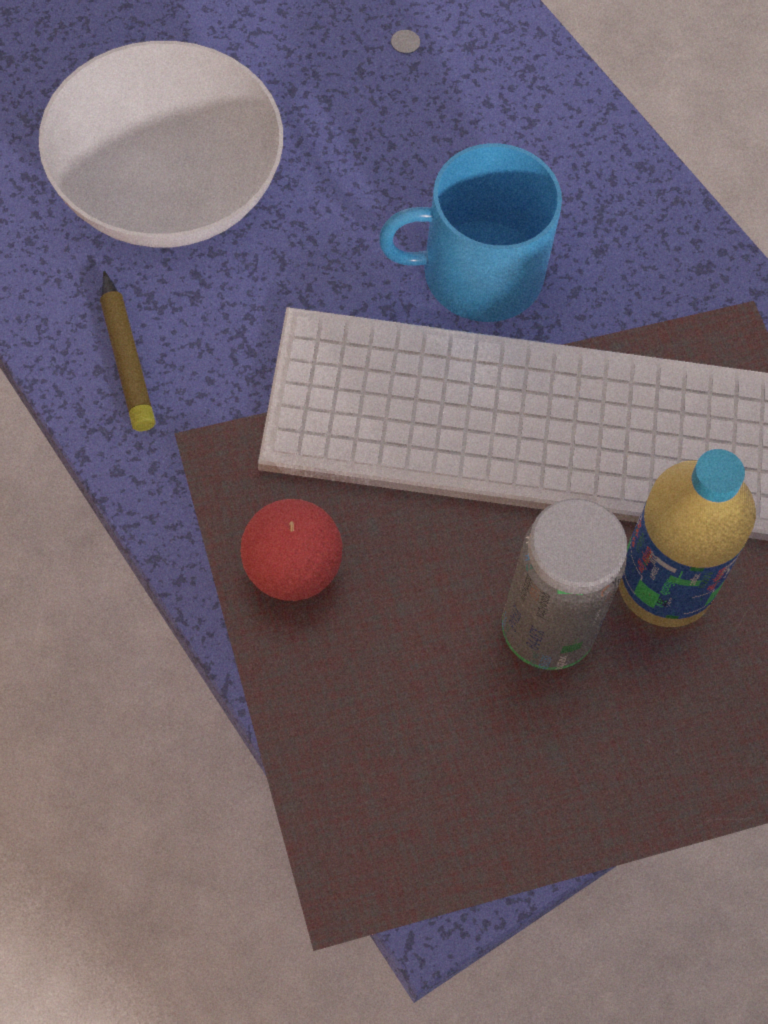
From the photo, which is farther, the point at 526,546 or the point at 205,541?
the point at 205,541

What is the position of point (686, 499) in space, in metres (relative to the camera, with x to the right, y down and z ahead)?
(0.186, -0.008, 1.072)

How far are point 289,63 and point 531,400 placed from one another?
0.36 m

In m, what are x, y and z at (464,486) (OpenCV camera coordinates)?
(0.056, -0.018, 1.214)

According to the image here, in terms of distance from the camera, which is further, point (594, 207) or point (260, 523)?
point (594, 207)

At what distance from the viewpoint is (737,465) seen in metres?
1.05

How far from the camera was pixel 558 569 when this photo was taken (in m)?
1.05

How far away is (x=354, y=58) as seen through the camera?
1.39m

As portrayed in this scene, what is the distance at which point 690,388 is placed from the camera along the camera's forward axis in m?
1.25

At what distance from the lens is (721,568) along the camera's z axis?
3.641 ft

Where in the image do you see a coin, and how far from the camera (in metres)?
(405, 41), 1.399 metres

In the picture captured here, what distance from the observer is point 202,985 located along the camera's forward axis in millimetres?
1672

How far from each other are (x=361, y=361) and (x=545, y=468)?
154 mm

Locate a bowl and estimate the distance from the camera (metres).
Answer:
(161, 142), 1.341 metres

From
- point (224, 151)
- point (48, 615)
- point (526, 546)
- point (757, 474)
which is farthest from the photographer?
point (48, 615)

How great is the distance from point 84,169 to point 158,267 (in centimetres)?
9.6

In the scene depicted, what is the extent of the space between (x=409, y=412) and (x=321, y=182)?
0.22 meters

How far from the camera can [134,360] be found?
1244 mm

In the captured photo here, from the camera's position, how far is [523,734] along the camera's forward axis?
115.3 centimetres
